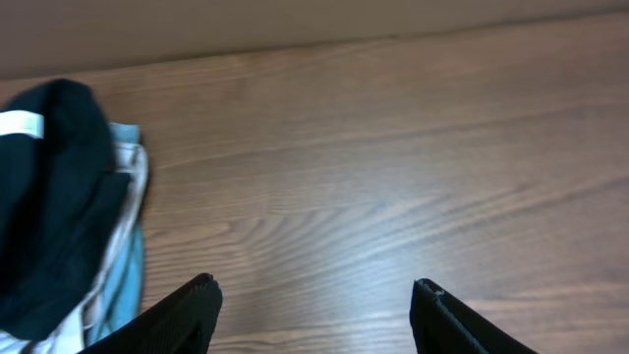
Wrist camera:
- I need to know whether the black garment at (62, 188) is less than 18 cm from the hand's fingertips. (yes/no)
= No.
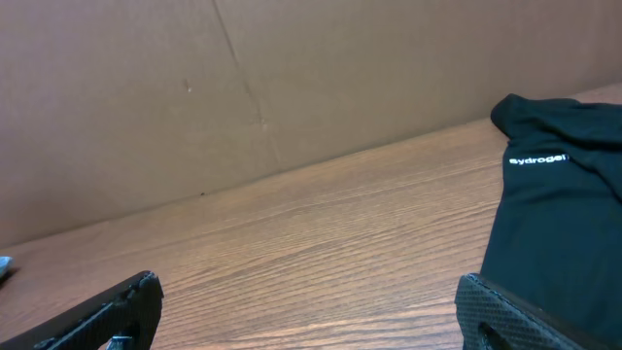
- I need to know whether the black garment at (554, 253) is less than 40 cm from the hand's fingertips. (yes/no)
= Yes.
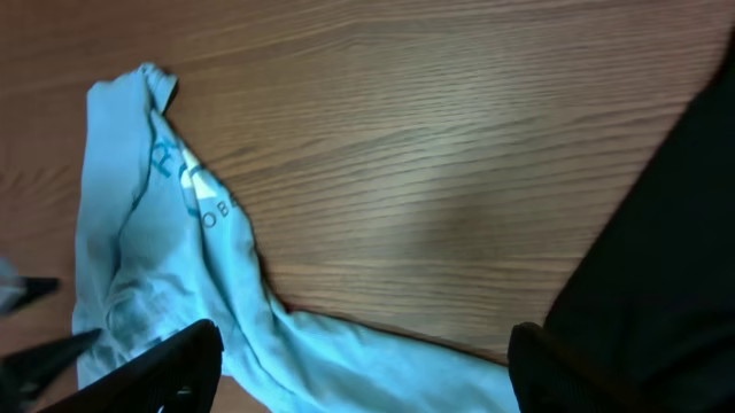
- I need to know whether the black garment at (641, 317) is less than 50 cm from the hand's fingertips. (yes/no)
= Yes.
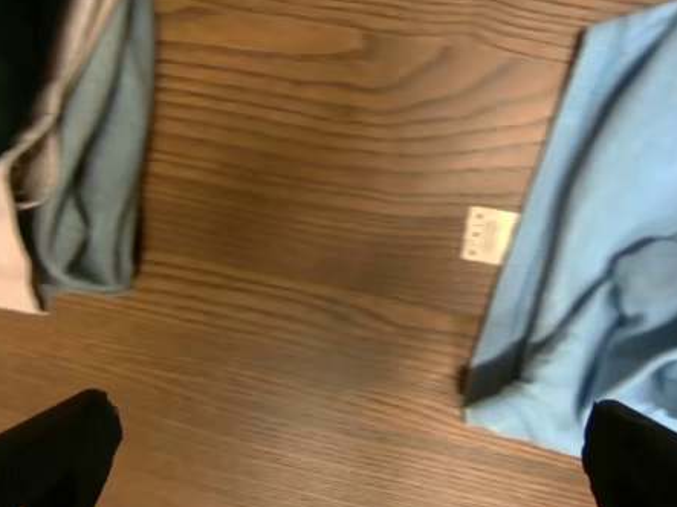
- I need to know whether the small white tag at (491, 223) is less than 11 cm from the hand's fingertips. (yes/no)
= No.
